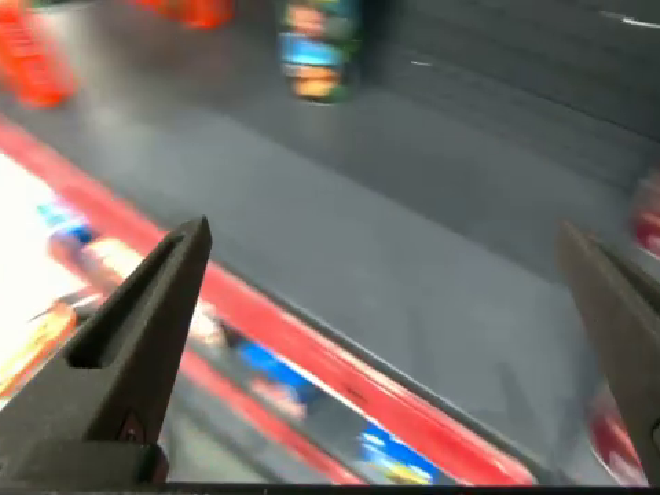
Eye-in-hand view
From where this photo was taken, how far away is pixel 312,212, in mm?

It's 393 mm away.

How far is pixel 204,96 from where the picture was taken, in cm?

It's about 49.1 cm away.

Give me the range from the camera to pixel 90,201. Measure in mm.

It's about 414 mm away.

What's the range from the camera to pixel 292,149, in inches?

Estimated at 17.3 in.

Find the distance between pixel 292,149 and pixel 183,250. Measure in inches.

That's roughly 13.7 in.

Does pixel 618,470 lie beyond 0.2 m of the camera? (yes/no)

yes

